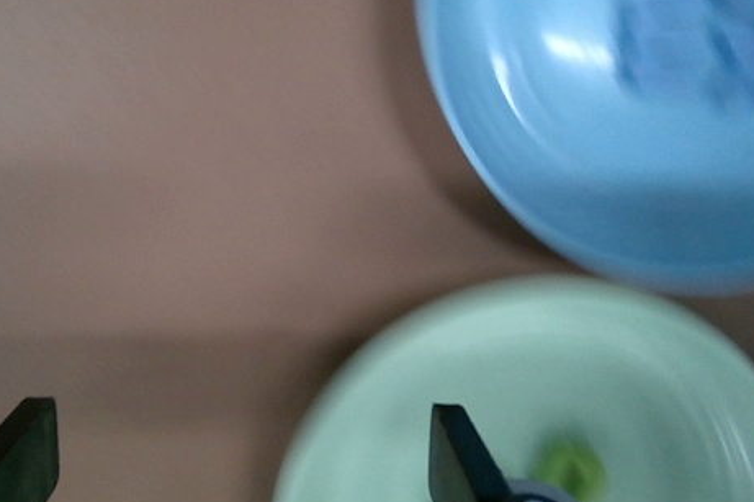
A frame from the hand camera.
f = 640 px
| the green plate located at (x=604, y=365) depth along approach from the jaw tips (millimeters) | 79 |
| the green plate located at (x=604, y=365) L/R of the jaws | right |
